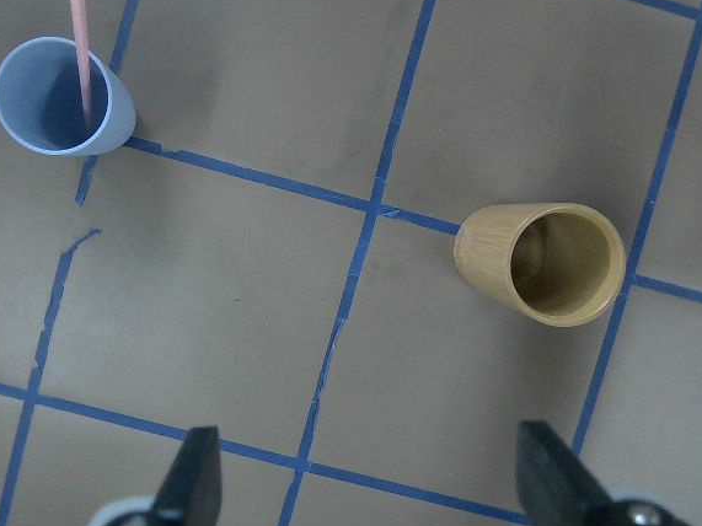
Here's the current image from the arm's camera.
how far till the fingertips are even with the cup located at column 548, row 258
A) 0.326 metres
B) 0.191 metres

A

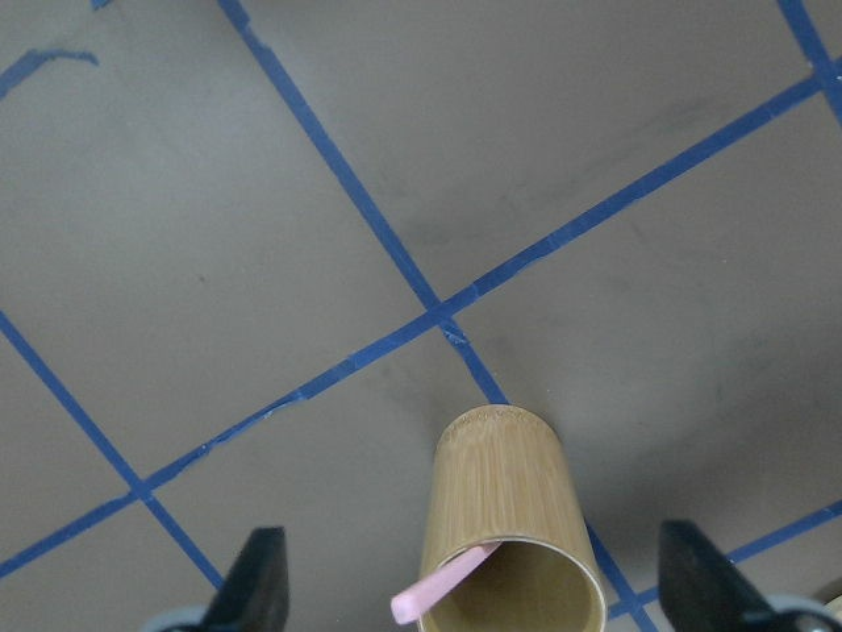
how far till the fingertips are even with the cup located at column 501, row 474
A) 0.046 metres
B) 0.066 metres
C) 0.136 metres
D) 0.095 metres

C

